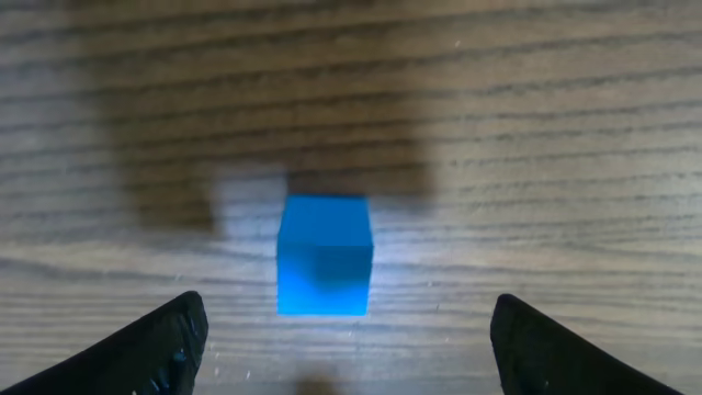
How far from the tips of my gripper is the blue cube at x=325, y=255?
Roughly 17 millimeters.

